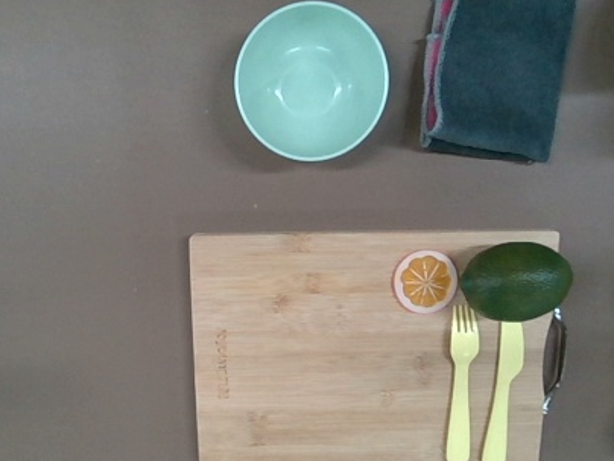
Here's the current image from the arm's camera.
**Question:** I want to know how far the point at (224, 43) is from the camera. A rough figure will do.
**Answer:** That's 513 millimeters.

**Question:** Is the gap between the camera and the point at (43, 446) smaller than 1000 millimeters?
**Answer:** Yes.

**Question:** Could you estimate how far the point at (178, 73) is from the camera? A rough figure will do.
**Answer:** Depth: 513 millimeters.

**Question:** Measure the point at (344, 92) to the point at (178, 73), straight line. A rough figure will do.
**Answer:** About 144 millimeters.

**Question:** Give the depth of the point at (292, 344) relative to the camera. A rough figure will do.
**Answer:** The point at (292, 344) sits about 538 millimeters away.

**Question:** Please tell me the depth of the point at (344, 92) as seen from the camera. A rough figure will do.
**Answer:** Looks like 506 millimeters.

